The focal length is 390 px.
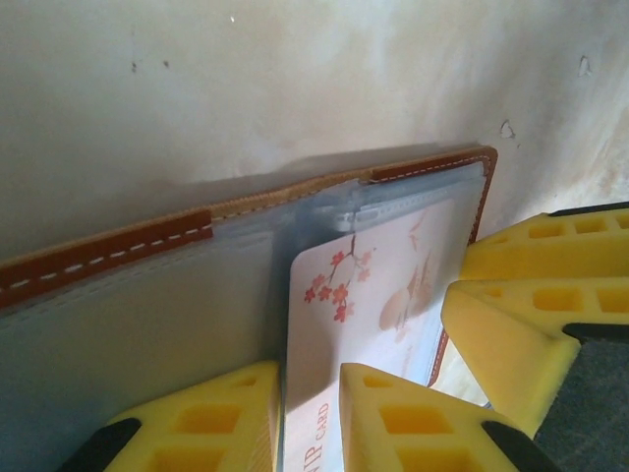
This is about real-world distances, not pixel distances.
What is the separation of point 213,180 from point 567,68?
0.464ft

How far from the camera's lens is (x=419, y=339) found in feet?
0.424

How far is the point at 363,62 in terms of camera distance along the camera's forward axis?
80 mm

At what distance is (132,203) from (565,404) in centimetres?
9.8

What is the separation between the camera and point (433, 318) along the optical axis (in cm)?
13.0

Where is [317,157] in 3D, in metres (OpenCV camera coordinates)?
(0.002, -0.018, 0.083)

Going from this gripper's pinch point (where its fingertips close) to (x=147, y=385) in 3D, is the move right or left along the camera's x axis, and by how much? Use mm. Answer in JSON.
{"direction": "left", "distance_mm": 32}

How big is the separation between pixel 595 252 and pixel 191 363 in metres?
0.114

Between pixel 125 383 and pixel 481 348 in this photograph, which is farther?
pixel 481 348

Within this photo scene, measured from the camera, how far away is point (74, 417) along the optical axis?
6.8cm

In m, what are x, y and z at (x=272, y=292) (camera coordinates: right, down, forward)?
(-0.008, 0.012, 0.084)

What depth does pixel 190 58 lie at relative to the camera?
5.9cm

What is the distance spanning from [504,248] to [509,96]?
0.048 m

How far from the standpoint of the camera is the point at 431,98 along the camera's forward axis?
99 mm

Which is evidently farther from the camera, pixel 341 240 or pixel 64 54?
pixel 341 240

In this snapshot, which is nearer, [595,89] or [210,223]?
[210,223]

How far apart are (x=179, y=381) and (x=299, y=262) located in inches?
1.37

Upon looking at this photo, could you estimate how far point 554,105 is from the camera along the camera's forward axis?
0.478ft

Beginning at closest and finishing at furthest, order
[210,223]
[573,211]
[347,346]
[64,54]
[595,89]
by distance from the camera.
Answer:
[64,54] < [210,223] < [347,346] < [573,211] < [595,89]

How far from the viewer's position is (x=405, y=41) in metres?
0.085

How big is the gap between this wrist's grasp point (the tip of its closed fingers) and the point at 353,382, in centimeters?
1.8

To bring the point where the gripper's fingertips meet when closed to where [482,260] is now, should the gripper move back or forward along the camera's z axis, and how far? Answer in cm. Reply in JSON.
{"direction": "forward", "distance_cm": 3.4}

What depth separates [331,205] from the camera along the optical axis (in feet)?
0.271

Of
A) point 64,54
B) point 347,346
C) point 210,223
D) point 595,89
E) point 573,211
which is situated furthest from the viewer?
point 595,89

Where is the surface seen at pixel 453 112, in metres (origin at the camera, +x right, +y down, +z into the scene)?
(0.041, -0.035, 0.107)

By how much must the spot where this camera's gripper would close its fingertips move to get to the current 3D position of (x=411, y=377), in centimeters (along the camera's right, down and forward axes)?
(3.6, 1.5, 4.4)

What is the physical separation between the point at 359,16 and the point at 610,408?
0.095 m
